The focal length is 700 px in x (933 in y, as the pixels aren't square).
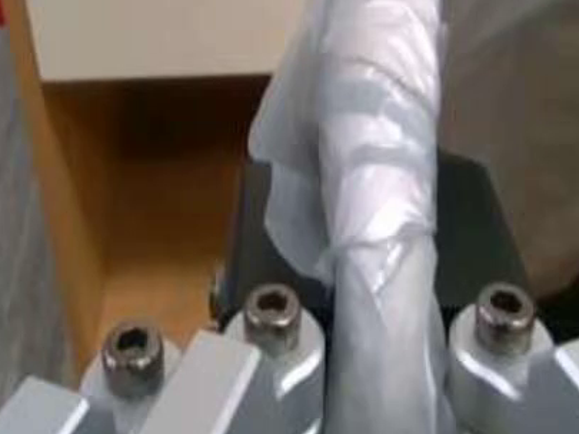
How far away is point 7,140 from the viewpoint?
78.8 cm

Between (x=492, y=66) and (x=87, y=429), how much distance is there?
0.336ft

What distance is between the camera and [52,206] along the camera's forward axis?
442 mm

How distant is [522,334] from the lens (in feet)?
0.297

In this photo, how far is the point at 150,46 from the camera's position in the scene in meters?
0.385

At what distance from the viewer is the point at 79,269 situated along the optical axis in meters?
0.492

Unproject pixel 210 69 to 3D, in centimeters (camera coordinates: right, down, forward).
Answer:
(-4.5, -6.4, 39.7)

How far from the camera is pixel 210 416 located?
7.8 centimetres

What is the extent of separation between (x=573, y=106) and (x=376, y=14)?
0.267 feet

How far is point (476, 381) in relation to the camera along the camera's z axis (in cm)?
9.1

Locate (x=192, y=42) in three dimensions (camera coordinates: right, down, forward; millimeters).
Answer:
(-54, -74, 385)

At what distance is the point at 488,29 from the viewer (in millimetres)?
140

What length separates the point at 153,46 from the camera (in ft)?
1.263

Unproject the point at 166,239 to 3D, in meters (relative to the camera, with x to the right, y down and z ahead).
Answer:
(-0.107, 0.013, 0.610)
